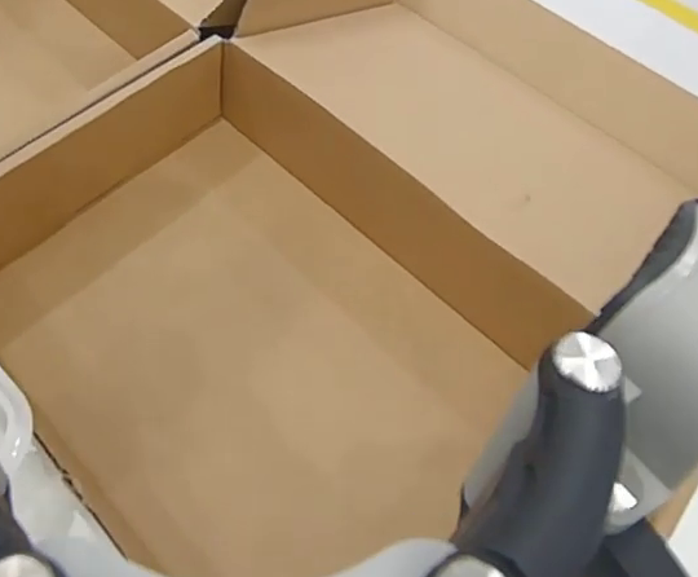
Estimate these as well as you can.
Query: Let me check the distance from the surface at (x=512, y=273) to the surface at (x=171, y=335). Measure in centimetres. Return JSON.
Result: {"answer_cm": 18.1}
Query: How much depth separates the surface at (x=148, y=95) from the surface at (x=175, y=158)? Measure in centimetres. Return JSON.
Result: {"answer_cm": 5.2}
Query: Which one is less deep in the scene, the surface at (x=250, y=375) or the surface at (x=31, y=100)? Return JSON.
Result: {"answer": "surface at (x=250, y=375)"}
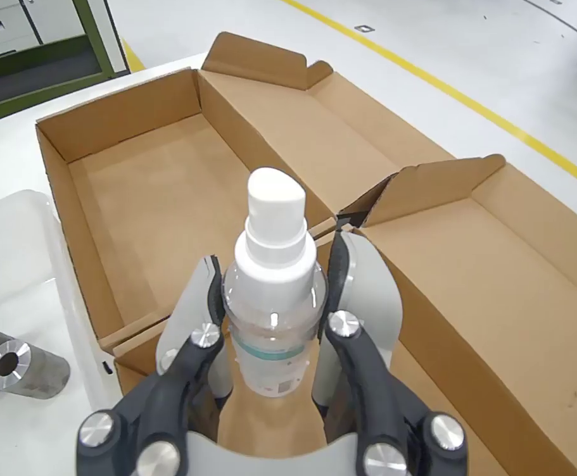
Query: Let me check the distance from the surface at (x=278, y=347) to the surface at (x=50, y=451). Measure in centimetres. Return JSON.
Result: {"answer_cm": 25.1}
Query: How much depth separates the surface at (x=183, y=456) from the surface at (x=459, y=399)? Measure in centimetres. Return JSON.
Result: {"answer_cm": 16.8}
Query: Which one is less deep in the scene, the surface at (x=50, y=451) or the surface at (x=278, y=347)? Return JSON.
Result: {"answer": "surface at (x=278, y=347)"}
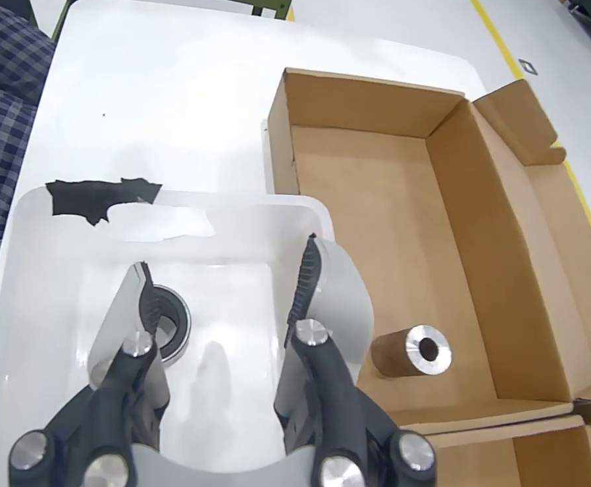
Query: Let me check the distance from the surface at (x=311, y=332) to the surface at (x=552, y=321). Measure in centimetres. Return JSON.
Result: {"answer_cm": 28.6}
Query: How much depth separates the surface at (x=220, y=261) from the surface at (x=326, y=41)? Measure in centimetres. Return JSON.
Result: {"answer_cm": 17.0}
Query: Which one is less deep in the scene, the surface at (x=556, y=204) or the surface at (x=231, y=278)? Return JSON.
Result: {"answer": "surface at (x=231, y=278)"}
